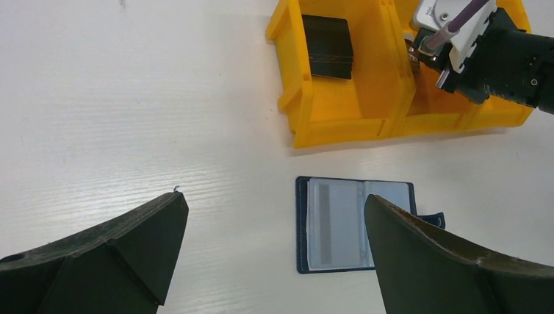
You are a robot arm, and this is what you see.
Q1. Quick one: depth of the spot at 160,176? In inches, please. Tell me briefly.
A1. Looks like 12.2 inches.

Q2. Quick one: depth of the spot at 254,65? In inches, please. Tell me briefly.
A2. Looks like 14.5 inches.

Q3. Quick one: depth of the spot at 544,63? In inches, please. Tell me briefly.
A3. Looks like 9.6 inches.

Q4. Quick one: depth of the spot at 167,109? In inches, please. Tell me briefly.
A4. Looks like 12.9 inches.

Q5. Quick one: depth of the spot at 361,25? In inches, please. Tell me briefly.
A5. Looks like 14.9 inches.

